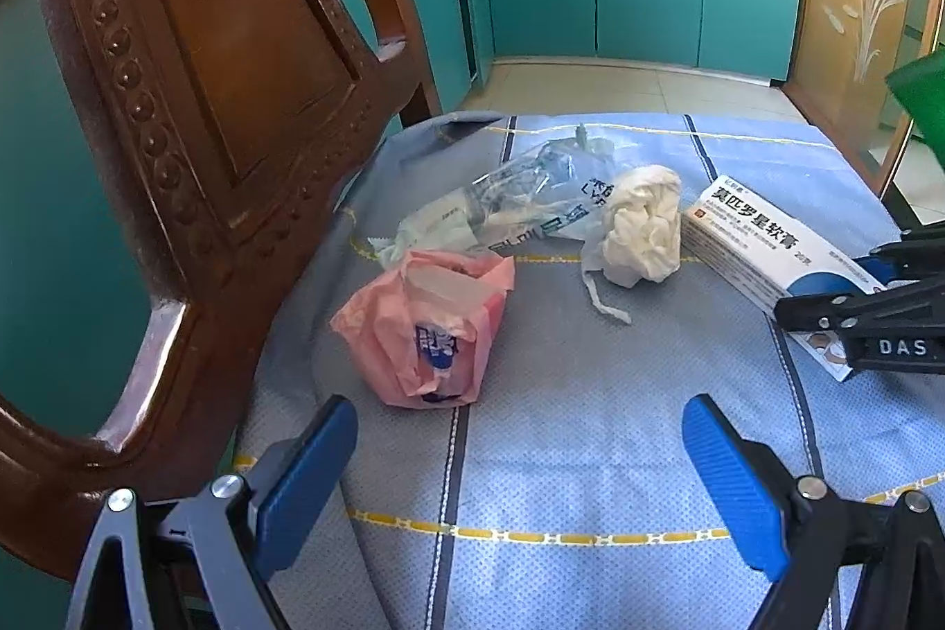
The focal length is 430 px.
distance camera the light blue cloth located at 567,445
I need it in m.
0.171m.
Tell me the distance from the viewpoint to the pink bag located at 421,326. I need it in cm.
16.6cm.
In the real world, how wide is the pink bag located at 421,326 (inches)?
2.4in.
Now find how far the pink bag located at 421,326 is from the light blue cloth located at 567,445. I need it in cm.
7.9cm.
